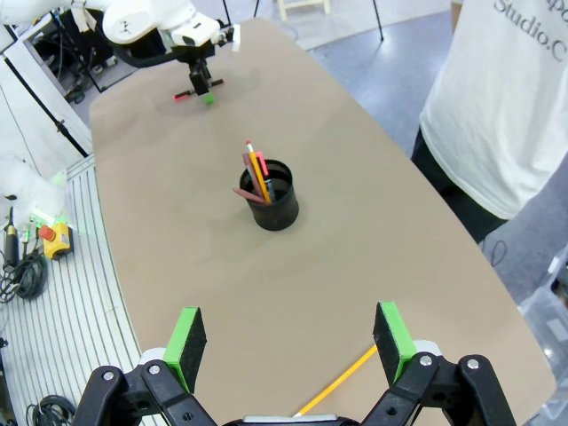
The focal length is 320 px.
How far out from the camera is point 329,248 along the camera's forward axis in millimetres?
532

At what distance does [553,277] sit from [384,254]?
124.4 cm

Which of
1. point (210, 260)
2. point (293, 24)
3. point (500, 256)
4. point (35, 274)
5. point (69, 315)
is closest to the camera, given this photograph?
point (210, 260)

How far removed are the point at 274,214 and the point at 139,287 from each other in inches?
11.31

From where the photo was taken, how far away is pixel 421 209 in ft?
1.767

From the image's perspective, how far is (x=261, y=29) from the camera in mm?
837

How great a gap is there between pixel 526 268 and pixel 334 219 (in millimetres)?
1359

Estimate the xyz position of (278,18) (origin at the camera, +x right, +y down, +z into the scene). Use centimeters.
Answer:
(-5.3, -179.2, 245.2)

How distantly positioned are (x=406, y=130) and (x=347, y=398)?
5.506ft

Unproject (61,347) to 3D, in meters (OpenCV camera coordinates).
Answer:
(-0.573, 0.324, 0.645)

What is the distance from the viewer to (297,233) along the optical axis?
1.811 ft

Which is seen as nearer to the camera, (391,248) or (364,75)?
(391,248)

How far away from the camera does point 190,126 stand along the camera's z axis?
0.695m

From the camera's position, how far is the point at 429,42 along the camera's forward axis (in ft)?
6.940

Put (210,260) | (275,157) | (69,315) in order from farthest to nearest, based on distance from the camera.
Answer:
(69,315) → (275,157) → (210,260)

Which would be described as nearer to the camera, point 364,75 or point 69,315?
point 69,315

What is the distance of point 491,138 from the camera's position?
51.6 cm

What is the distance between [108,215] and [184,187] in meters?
0.186

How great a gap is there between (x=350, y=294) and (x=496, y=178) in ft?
1.317

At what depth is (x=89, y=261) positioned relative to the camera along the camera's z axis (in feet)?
2.423

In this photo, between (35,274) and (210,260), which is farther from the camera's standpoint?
(35,274)

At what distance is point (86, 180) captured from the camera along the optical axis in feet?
2.814

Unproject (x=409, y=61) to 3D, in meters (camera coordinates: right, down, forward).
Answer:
(0.912, -1.164, 2.026)
